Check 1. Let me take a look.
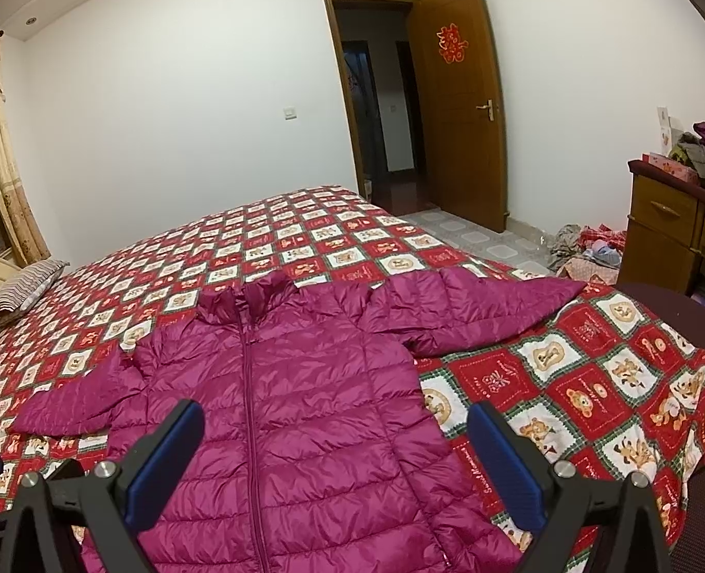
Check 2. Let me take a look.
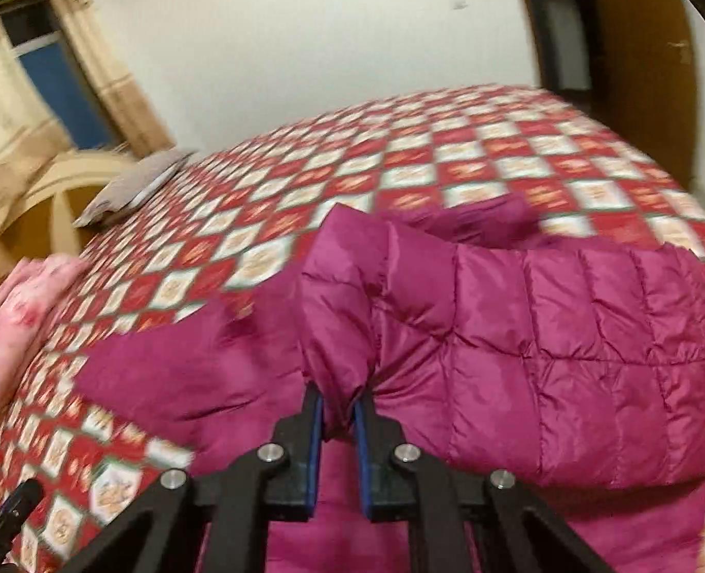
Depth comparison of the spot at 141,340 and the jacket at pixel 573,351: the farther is the spot at 141,340.
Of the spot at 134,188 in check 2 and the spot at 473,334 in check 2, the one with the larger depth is the spot at 134,188 in check 2.
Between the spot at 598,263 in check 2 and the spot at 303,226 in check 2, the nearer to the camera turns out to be the spot at 598,263 in check 2.
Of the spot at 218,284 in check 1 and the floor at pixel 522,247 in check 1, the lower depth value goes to the spot at 218,284 in check 1.
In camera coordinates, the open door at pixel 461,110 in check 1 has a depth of 208.3 cm.
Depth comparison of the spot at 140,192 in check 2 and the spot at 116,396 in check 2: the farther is the spot at 140,192 in check 2.
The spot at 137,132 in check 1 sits 161.9 cm from the camera.
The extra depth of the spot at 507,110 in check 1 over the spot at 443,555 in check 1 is 158.6 cm.
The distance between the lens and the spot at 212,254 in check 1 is 87.7 cm.
